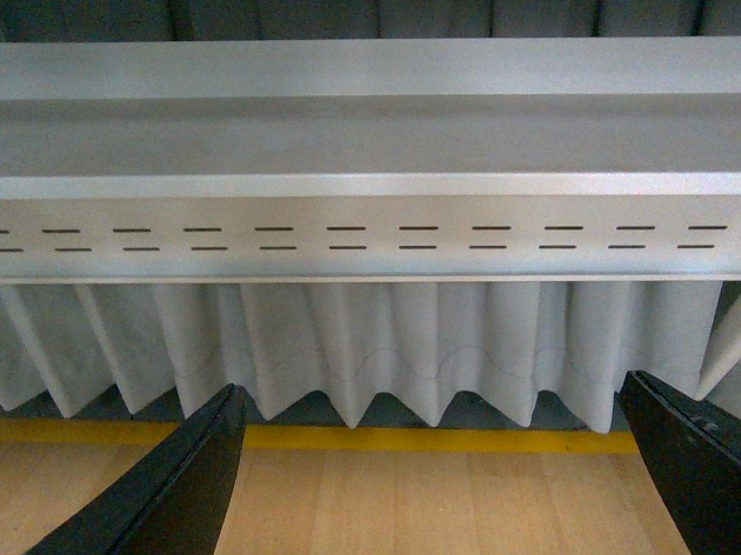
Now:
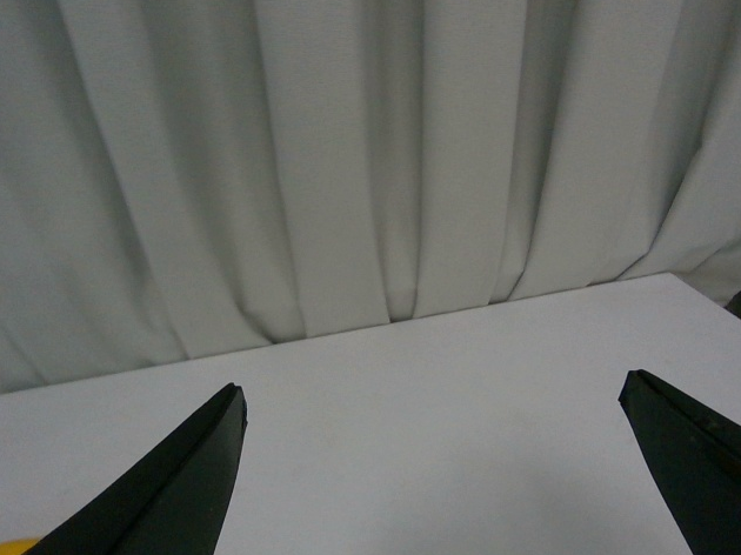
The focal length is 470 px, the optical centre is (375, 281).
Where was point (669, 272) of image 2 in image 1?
out of view
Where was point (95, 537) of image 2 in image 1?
on the gripper
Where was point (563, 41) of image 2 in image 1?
out of view
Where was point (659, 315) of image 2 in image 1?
out of view
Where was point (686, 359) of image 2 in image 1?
out of view
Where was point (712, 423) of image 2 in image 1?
on the gripper
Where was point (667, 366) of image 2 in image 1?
out of view
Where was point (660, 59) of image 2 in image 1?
out of view
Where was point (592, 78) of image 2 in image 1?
out of view
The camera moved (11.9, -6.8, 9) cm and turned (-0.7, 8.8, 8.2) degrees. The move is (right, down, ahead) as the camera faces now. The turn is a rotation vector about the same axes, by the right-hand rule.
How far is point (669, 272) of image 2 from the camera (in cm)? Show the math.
In image 1: out of view, so can't triangulate
Depth: about 60.0 cm
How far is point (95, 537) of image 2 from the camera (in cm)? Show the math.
In image 1: it moves with the camera, so can't triangulate
Depth: about 6.4 cm
